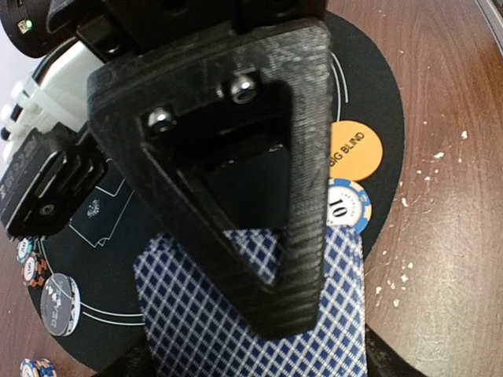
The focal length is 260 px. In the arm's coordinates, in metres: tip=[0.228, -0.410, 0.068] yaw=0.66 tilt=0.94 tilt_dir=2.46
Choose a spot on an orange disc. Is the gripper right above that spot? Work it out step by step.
Orange disc: at (357, 145)
Spot straight below the gripper: (261, 333)
Offset right in the image ≈ 0.054 m
Offset up in the image ≈ 0.112 m
Image right, in the arm's axes = (cos(yaw), sin(yaw)) = (cos(0.66), sin(0.66)) = (0.790, 0.613)
Image up, in the arm's axes = (-sin(yaw), cos(yaw)) = (-0.613, 0.790)
Move = offset right × image right + offset up × image up = 0.054 × (0.790, 0.613) + 0.112 × (-0.613, 0.790) = (-0.026, 0.122) m
Goal = tip + move = (0.228, -0.410) + (-0.026, 0.122) = (0.202, -0.288) m
Length of the move = √((-0.026)² + 0.122²) = 0.125 m
Lined up (within 0.02 m)? 0.125 ≥ 0.02, so no
